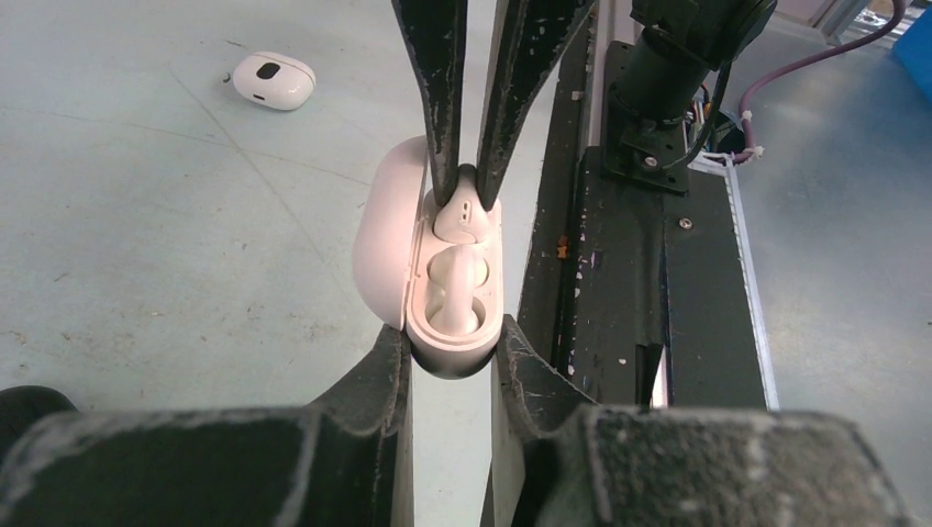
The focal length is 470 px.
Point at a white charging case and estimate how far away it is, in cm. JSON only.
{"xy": [273, 79], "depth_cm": 33.3}
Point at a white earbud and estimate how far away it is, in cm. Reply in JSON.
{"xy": [454, 321], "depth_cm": 11.2}
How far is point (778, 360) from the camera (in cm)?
29.3
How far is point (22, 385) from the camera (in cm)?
20.1
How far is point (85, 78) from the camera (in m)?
0.33
